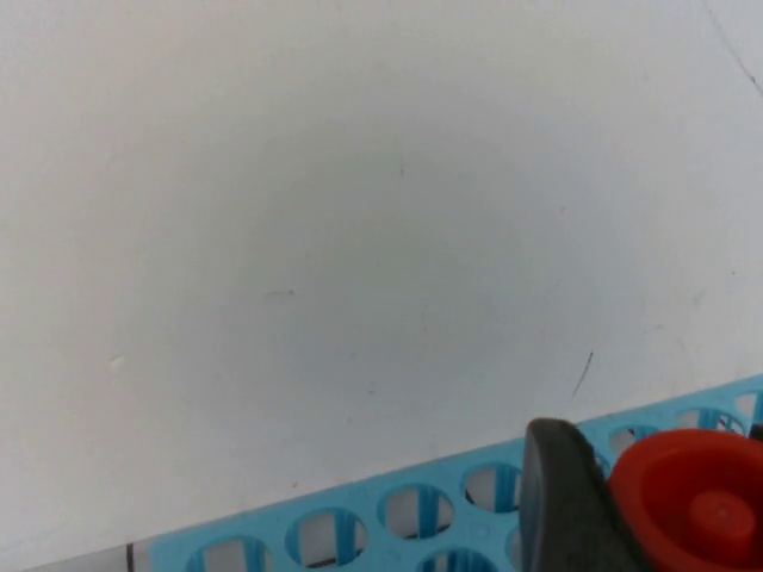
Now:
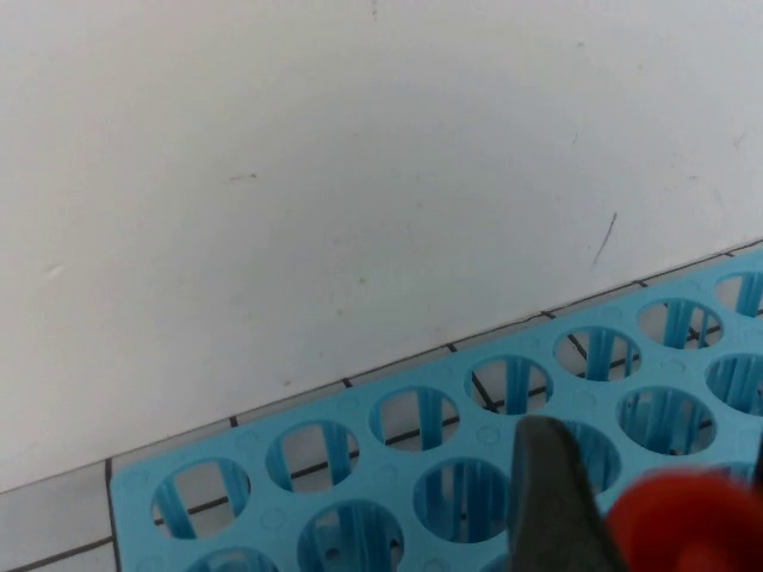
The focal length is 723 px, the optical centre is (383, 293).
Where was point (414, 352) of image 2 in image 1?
[409, 464]
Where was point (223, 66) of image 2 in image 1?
[276, 208]
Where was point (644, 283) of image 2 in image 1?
[614, 414]
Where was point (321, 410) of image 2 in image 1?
[334, 499]
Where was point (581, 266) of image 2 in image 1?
[561, 397]
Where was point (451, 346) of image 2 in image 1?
[444, 459]
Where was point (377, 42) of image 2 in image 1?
[399, 198]
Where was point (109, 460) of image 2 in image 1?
[130, 545]
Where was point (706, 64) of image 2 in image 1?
[667, 233]
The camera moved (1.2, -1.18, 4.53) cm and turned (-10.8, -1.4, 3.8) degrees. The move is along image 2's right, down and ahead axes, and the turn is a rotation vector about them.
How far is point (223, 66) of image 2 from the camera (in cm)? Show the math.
Match in image 1: (276, 208)
Lens distortion: small
Without the rotation = (276, 208) rotated by (10.8, 1.4, -3.8) degrees = (280, 73)
Disparity in x = 280 − 223 = 57 px
Pixels from centre = 280 − 383 = -103 px
Depth = (focal length × move right − pixels from centre × move ahead) / disparity = (723 × 1.2 − (-103) × 4.53) / 57 = (867.6 − (-466.59)) / 57 = 1334.19 / 57 = 23.4 cm
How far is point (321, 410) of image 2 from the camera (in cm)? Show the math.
Match in image 1: (334, 499)
Lens distortion: small
Without the rotation = (334, 499) rotated by (10.8, 1.4, -3.8) degrees = (362, 360)
Disparity in y = 360 − 410 = -50 px
Pixels from centre = 360 − 293 = 67 px
Depth = (focal length × move down − pixels from centre × move ahead) / disparity = (723 × (-1.18) − 67 × 4.53) / (-50) = (-853.14 − 303.51) / (-50) = -1156.65 / (-50) = 23.1 cm
